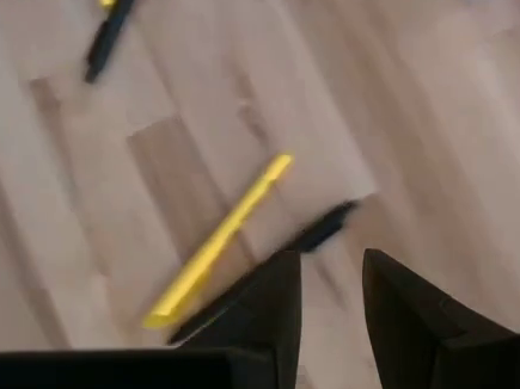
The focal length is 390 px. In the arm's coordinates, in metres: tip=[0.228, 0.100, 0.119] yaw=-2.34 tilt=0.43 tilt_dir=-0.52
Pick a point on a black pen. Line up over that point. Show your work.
Black pen: at (106, 38)
Spot straight below the gripper: (334, 240)
Offset right in the image ≈ -0.146 m
Offset up in the image ≈ 0.130 m
Image right, in the arm's axes = (cos(yaw), sin(yaw)) = (cos(-2.34), sin(-2.34)) = (-0.696, -0.718)
Image up, in the arm's axes = (-sin(yaw), cos(yaw)) = (0.718, -0.696)
Move = offset right * image right + offset up * image up = -0.146 * (-0.696, -0.718) + 0.130 * (0.718, -0.696) = (0.195, 0.014) m
Goal = tip + move = (0.228, 0.100) + (0.195, 0.014) = (0.423, 0.114) m
Length of the move = sqrt(0.195^2 + 0.014^2) = 0.196 m
Lined up before moving (within 0.02 m)? 0.196 >= 0.02, so no
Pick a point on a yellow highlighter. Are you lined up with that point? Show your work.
Yellow highlighter: at (167, 309)
Spot straight below the gripper: (334, 240)
Offset right in the image ≈ -0.101 m
Offset up in the image ≈ -0.042 m
Image right, in the arm's axes = (cos(yaw), sin(yaw)) = (cos(-2.34), sin(-2.34)) = (-0.696, -0.718)
Image up, in the arm's axes = (-sin(yaw), cos(yaw)) = (0.718, -0.696)
Move = offset right * image right + offset up * image up = -0.101 * (-0.696, -0.718) + (-0.042) * (0.718, -0.696) = (0.040, 0.102) m
Goal = tip + move = (0.228, 0.100) + (0.040, 0.102) = (0.268, 0.202) m
Length of the move = sqrt(0.040^2 + 0.102^2) = 0.110 m
Lined up (within 0.02 m)? 0.110 >= 0.02, so no
